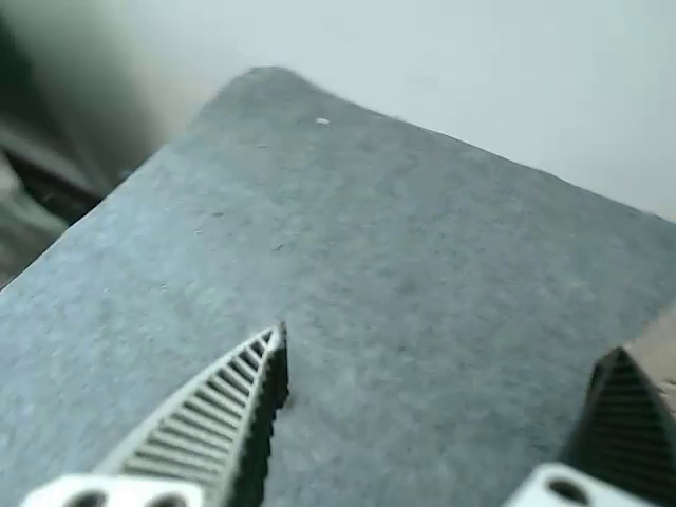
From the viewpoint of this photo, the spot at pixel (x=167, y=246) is 39.2cm away.
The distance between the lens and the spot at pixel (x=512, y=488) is 31.9cm.
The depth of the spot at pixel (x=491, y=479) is 32.1cm.
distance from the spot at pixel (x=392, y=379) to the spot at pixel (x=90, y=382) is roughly 21.7cm
